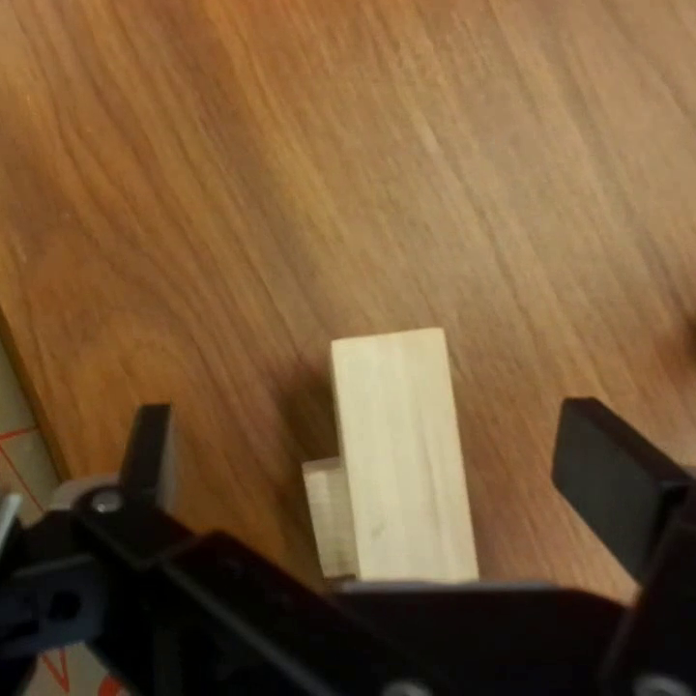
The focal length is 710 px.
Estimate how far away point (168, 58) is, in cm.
23.9
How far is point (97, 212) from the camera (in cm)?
23.7
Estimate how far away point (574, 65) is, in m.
0.23
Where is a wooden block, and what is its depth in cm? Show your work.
Position in the image: (391, 368)
Endpoints: (344, 468), (460, 452)
Span in pixels = √((460 - 344)² + (468 - 452)²) = 117 px
True span ≈ 3.0 cm
Depth = focal length · true span / span in pixels = 710 · 3.0 / 117 = 18.2 cm
